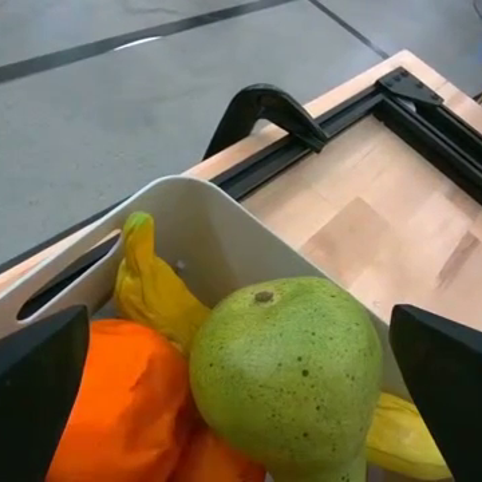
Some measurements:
**Relative to the photo, should the white bin at (x=213, y=214) be pushed down or up so it arrives at the green pear at (x=287, y=355)?**
Down

**In terms of the image's left and right, which way does the banana at (x=153, y=288) go to reach the green pear at (x=287, y=355)?**
Right

**In the image, does the banana at (x=153, y=288) appear up or down from the white bin at (x=213, y=214)?**
Down

**In comparison with the white bin at (x=213, y=214), is the green pear at (x=287, y=355) positioned left or right in the photo?**
Right

